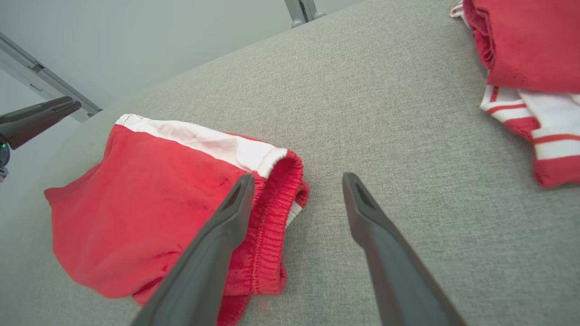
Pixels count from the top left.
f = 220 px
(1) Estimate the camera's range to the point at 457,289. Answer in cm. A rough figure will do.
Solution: 11 centimetres
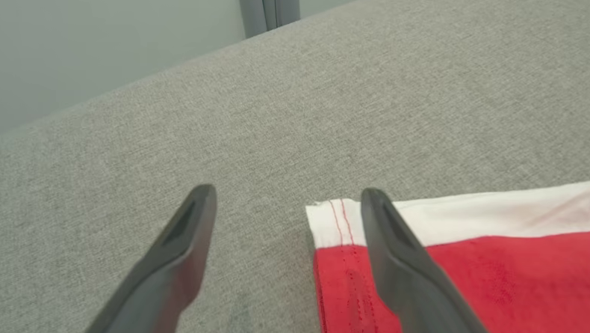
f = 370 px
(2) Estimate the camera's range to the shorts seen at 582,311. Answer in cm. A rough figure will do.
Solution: 14 centimetres
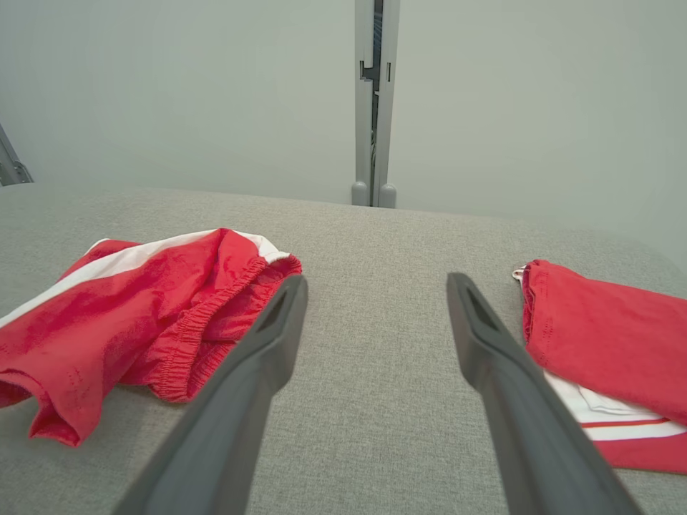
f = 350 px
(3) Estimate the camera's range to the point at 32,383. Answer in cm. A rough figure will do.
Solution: 19 centimetres
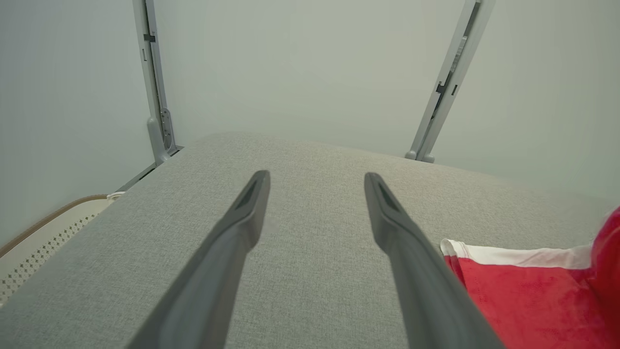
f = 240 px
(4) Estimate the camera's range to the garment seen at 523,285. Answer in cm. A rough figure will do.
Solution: 25 centimetres
